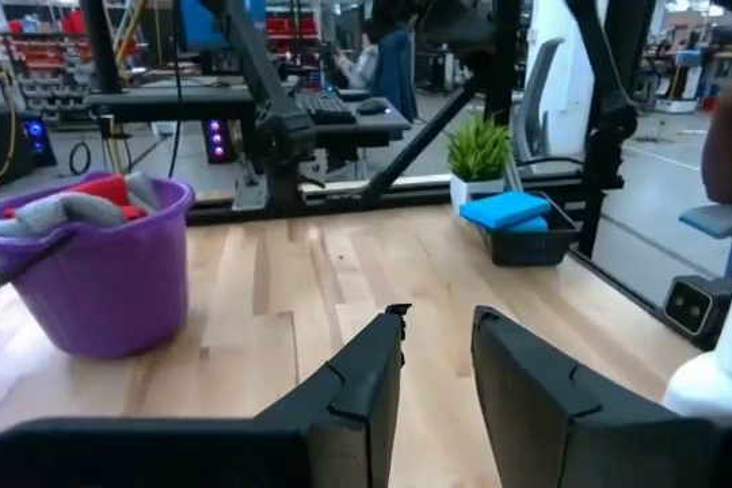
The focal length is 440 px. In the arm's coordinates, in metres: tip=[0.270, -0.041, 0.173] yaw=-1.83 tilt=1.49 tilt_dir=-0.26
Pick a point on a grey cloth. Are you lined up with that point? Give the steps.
Grey cloth: pixel (71, 210)
Spot straight below the gripper: below the picture
Offset right in the picture ≈ -0.239 m
Offset up in the picture ≈ 0.193 m
Picture right, in the arm's axes = (cos(yaw), sin(yaw)) = (cos(-1.83), sin(-1.83)) = (-0.256, -0.967)
Picture up, in the arm's axes = (-sin(yaw), cos(yaw)) = (0.967, -0.256)
Move = offset right · picture right + offset up · picture up = -0.239 · (-0.256, -0.967) + 0.193 · (0.967, -0.256) = (0.248, 0.182) m
Goal = tip + move = (0.270, -0.041) + (0.248, 0.182) = (0.518, 0.141) m
Length of the move = √(0.248² + 0.182²) = 0.308 m
Lined up (within 0.02 m)? 0.308 ≥ 0.02, so no
